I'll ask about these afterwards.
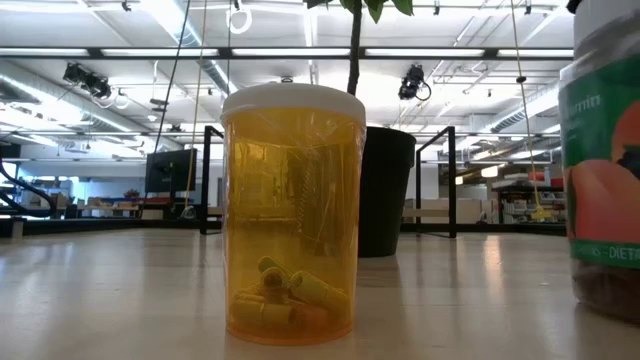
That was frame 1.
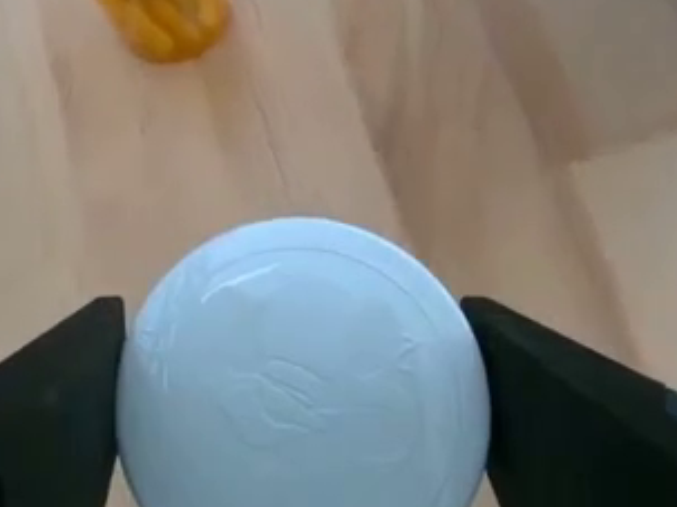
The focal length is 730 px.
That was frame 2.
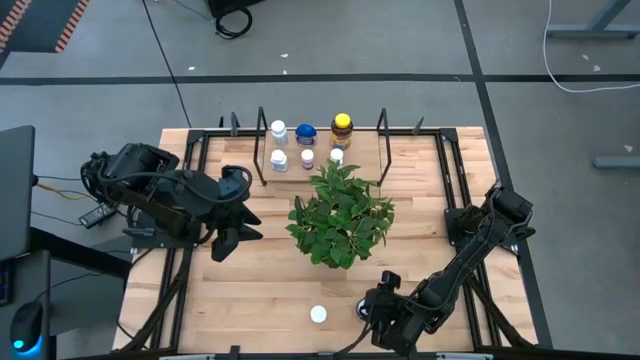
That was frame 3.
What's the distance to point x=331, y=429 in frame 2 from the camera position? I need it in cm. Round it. around 10 cm
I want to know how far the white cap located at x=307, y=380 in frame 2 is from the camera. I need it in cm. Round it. around 10 cm
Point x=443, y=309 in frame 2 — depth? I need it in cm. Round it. around 10 cm
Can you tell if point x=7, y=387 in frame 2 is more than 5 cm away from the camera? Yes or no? yes
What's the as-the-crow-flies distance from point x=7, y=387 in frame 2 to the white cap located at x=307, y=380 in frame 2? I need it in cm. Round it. around 4 cm
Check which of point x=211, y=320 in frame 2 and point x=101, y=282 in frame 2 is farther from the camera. point x=101, y=282 in frame 2
